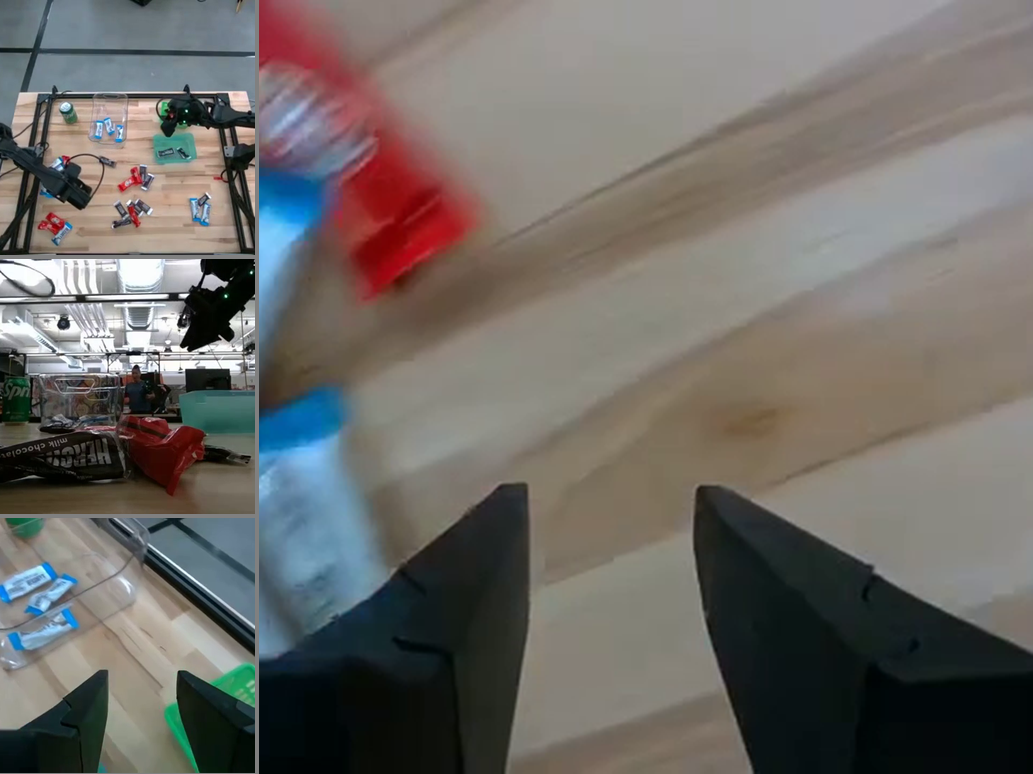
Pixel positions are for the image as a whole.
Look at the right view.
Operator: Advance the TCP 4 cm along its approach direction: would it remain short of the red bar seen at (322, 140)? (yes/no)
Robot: Yes
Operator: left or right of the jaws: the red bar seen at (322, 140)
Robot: Left
